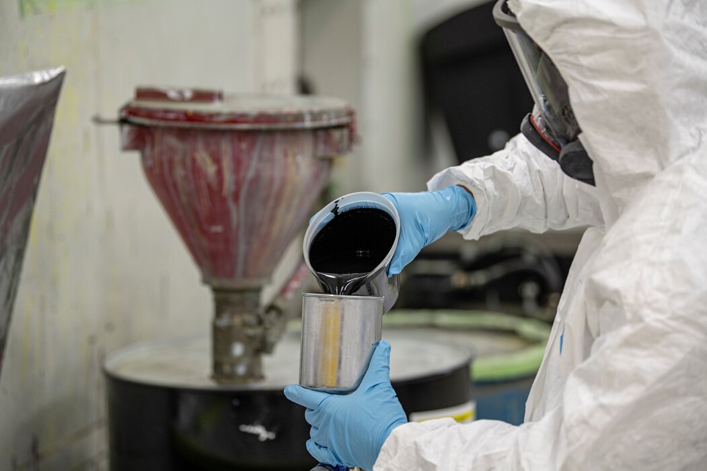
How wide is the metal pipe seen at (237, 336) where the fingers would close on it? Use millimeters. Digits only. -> 73
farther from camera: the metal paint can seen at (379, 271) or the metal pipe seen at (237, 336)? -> metal pipe
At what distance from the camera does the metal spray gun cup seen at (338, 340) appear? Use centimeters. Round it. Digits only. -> 135
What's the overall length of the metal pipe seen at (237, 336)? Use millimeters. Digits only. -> 136
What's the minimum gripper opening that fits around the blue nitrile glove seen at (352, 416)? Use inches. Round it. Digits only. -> 5
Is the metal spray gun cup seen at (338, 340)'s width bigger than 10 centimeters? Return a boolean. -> false
